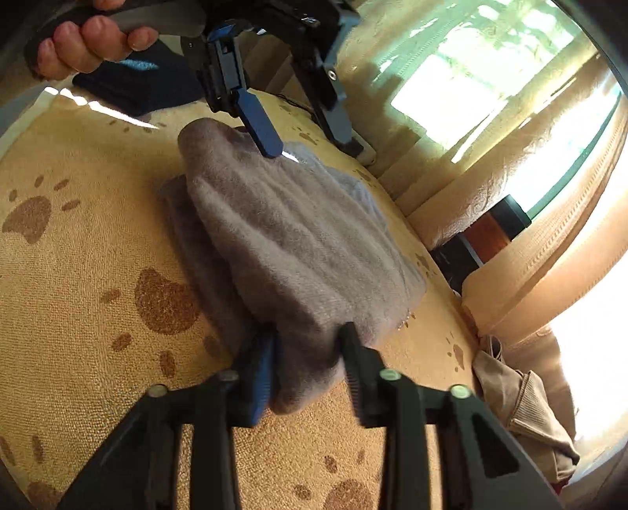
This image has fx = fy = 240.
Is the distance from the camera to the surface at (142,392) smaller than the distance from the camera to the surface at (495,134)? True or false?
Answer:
true
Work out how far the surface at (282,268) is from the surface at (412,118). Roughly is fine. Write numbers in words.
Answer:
fifty-six centimetres
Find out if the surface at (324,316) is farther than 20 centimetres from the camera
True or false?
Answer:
false
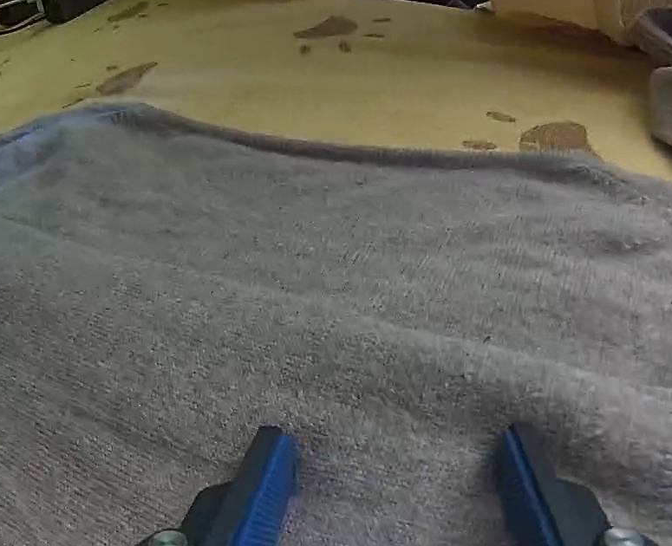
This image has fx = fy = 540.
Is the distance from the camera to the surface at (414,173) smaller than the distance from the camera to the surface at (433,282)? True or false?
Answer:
false
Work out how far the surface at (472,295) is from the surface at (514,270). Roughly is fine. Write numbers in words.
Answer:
two centimetres
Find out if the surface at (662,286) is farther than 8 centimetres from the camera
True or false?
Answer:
true
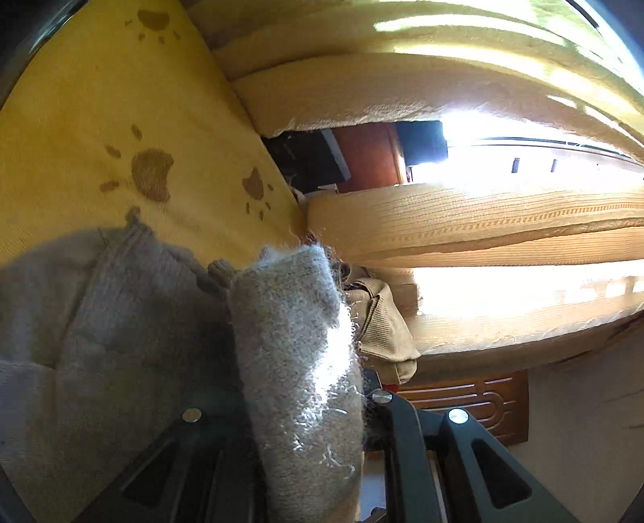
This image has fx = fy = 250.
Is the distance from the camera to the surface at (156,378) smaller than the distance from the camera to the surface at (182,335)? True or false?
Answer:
true
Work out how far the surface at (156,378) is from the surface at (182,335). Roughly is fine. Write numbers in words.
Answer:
three centimetres
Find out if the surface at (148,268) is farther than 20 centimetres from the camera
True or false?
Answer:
false
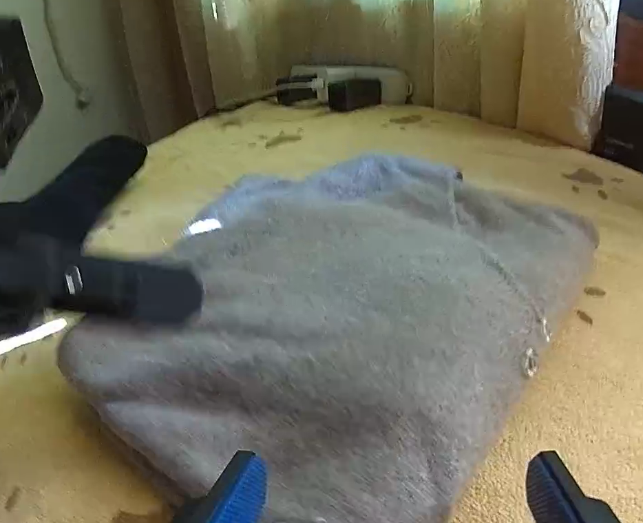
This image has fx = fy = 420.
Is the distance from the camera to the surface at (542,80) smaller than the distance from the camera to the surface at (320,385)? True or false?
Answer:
false
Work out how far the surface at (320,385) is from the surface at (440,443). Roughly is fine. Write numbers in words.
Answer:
five centimetres
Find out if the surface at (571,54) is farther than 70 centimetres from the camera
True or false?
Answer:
false
